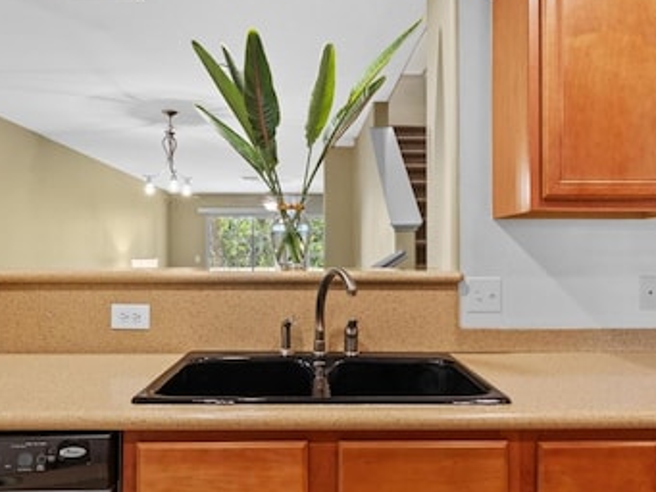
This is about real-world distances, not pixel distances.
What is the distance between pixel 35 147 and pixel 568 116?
5459mm

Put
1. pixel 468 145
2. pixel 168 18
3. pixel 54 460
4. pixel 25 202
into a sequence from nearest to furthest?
pixel 54 460 < pixel 468 145 < pixel 168 18 < pixel 25 202

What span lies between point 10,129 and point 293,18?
344 cm

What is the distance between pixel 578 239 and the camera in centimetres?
203

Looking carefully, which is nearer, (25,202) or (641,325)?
(641,325)

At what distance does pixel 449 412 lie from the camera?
134 centimetres

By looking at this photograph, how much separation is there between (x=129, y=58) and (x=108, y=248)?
4.77m

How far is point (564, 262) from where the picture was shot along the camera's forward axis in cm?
203

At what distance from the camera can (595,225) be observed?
2.03m

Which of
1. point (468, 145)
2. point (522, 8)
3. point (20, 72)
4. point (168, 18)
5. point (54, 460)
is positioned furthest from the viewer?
point (20, 72)

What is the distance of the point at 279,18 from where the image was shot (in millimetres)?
3137

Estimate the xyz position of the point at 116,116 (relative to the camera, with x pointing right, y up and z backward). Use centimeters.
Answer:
(-170, 104, -521)

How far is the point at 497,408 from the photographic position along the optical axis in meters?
1.36

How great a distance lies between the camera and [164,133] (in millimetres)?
5873

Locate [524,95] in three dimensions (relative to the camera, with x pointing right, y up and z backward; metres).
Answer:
(0.51, 0.39, -1.71)

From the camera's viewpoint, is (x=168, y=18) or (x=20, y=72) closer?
(x=168, y=18)

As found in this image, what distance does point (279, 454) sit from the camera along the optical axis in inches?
51.9

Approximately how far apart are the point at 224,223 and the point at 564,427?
1040 cm

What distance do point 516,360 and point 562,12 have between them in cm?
96

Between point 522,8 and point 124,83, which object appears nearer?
point 522,8

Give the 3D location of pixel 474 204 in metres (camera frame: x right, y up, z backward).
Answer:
(0.45, 0.13, -2.03)

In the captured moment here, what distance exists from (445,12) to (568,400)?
4.38 ft

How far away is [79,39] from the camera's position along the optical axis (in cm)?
342
